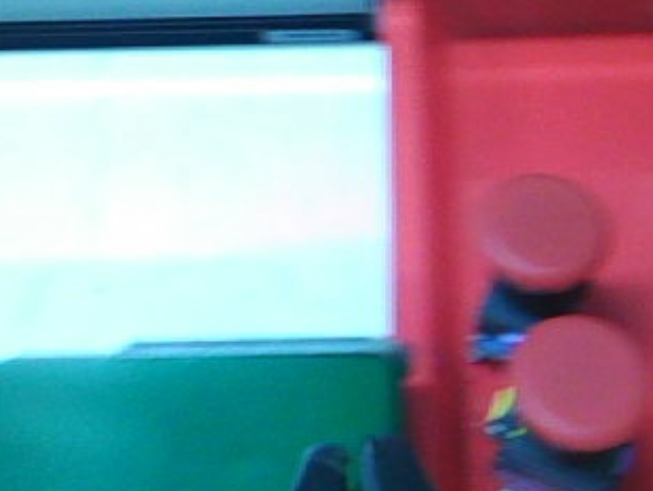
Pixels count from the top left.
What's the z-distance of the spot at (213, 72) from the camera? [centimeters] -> 43.8 cm
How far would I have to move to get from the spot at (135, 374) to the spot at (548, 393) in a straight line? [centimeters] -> 11.3 cm
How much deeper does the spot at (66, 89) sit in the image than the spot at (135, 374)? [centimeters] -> 14.9 cm
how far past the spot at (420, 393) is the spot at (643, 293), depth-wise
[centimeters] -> 4.8 cm
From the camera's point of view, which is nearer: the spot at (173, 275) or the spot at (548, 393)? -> the spot at (548, 393)
